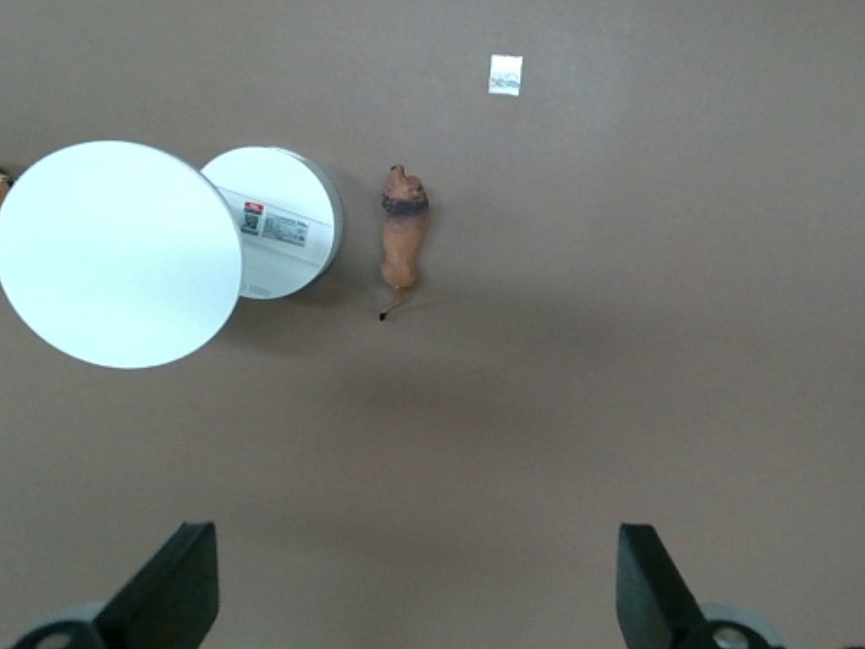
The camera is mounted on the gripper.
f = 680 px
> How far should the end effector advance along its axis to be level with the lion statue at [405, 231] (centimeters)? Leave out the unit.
34
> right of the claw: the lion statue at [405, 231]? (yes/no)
no
